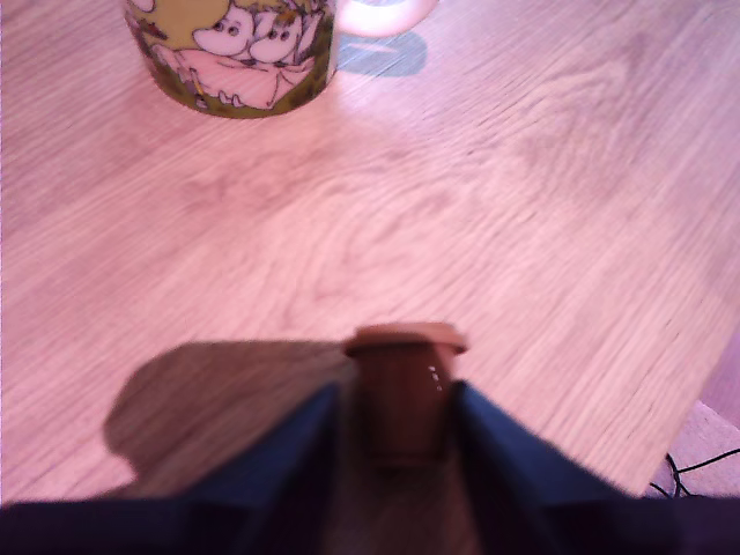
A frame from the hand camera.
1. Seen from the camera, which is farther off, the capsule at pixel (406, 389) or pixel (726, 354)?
Pixel (726, 354).
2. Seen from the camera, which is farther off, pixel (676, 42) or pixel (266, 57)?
Pixel (676, 42).
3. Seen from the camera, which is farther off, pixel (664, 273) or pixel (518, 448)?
Pixel (664, 273).
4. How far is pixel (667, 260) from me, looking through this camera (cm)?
17.2 centimeters.
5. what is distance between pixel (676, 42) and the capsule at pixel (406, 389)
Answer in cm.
21.5 centimeters.
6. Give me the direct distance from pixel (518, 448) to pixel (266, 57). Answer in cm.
13.4 centimeters.
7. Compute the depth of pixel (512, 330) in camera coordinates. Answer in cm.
15.4 centimeters.
